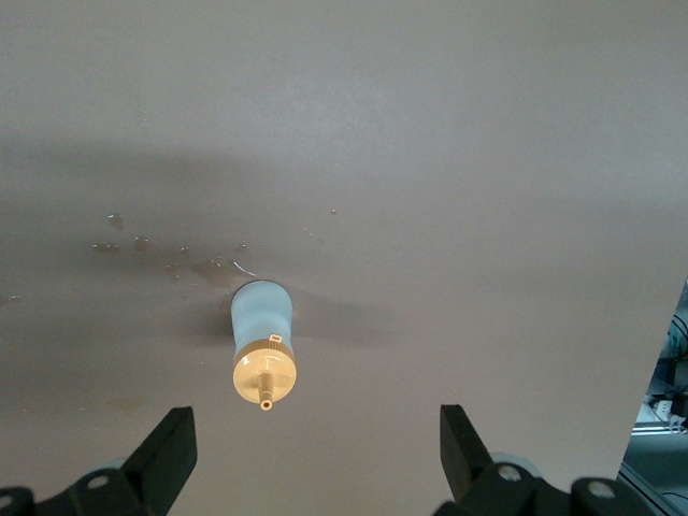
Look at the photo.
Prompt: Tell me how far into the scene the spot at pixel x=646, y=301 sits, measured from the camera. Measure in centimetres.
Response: 62.9 centimetres.

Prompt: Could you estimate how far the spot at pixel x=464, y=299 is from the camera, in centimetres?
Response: 56.1 centimetres.

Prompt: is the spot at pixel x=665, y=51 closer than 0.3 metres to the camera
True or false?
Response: False.

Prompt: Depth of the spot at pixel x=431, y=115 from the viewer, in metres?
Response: 0.485 metres.

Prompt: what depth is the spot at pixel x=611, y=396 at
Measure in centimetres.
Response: 66.8 centimetres.

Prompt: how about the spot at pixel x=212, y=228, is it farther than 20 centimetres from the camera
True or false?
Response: True.

